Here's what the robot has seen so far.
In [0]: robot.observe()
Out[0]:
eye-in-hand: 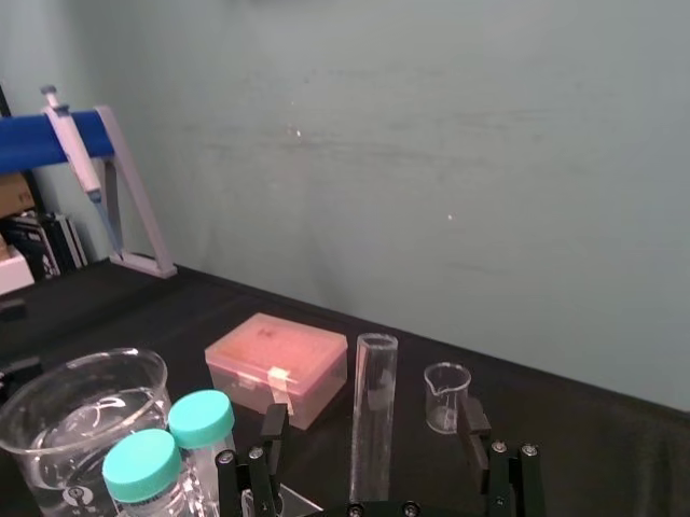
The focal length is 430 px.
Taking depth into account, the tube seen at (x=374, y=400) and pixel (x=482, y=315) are 0.639 meters apart.
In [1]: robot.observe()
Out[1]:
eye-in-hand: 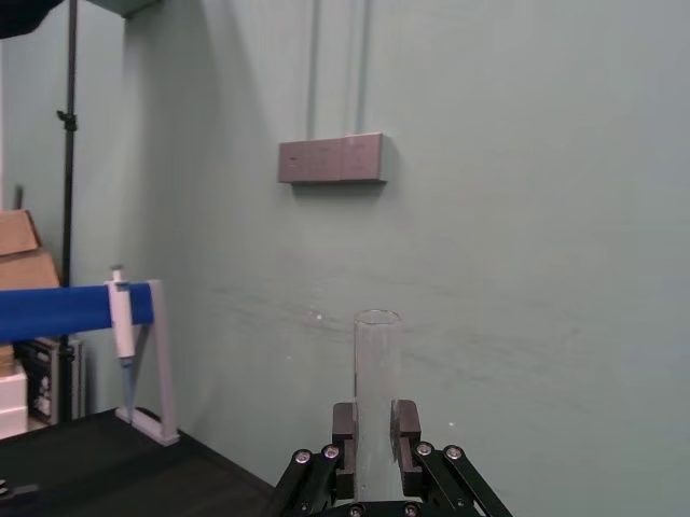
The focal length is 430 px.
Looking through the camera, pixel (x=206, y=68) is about 1.148 meters away.
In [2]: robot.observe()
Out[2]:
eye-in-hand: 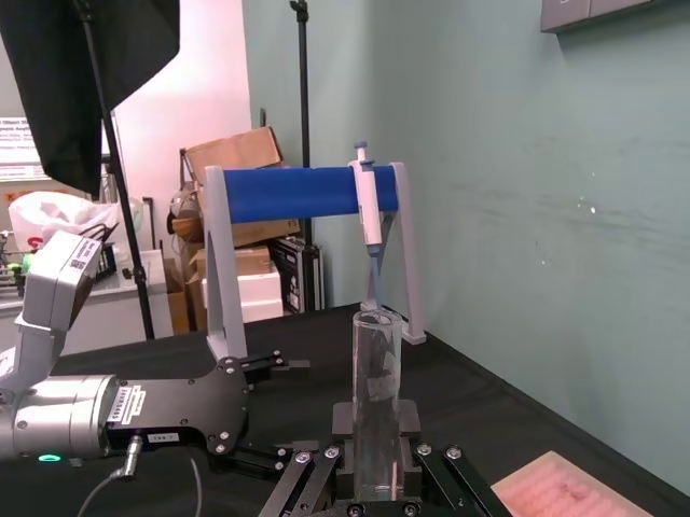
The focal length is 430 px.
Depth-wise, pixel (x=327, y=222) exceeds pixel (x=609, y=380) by 0.978 meters.
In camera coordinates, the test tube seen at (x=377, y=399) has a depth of 0.150 meters.
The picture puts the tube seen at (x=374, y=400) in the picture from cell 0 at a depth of 0.187 meters.
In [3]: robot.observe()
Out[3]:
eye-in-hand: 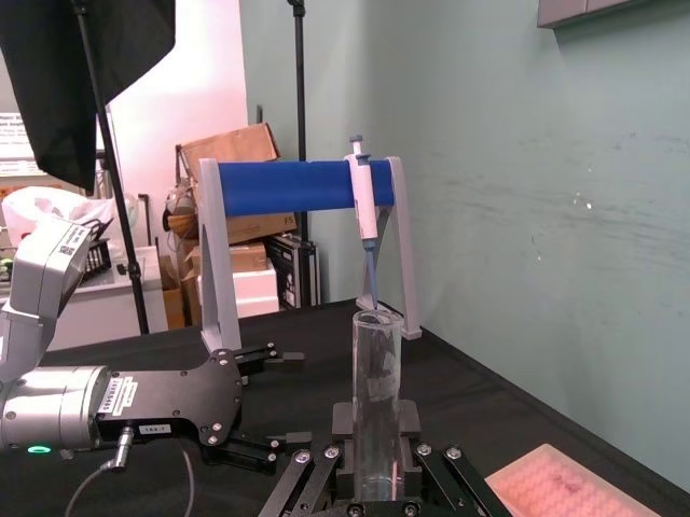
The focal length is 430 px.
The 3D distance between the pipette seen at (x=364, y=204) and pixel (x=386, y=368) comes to 0.462 meters.
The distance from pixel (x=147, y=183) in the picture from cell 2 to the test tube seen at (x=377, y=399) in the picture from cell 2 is 2.569 meters.
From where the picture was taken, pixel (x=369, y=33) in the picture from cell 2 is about 1.242 meters away.
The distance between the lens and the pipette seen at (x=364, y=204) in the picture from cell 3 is 0.596 meters.
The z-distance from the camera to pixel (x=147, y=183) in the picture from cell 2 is 2.388 meters.
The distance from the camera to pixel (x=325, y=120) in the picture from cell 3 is 1.567 meters.
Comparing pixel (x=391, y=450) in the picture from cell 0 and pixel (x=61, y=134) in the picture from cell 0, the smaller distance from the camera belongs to pixel (x=391, y=450) in the picture from cell 0.
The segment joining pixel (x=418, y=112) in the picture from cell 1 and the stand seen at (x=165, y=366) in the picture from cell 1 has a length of 0.645 meters.
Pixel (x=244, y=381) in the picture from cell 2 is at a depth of 0.343 meters.
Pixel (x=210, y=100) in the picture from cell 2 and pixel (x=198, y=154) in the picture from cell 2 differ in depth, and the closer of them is pixel (x=198, y=154) in the picture from cell 2.
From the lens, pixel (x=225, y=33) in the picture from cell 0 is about 0.862 meters away.
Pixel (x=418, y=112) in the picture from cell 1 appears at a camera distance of 0.784 meters.
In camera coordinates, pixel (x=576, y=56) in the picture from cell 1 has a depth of 0.631 meters.
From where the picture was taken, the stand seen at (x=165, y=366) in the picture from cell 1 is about 0.736 meters away.
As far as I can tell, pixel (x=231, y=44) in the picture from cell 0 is 0.866 meters from the camera.
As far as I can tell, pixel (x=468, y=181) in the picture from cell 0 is 0.703 meters from the camera.
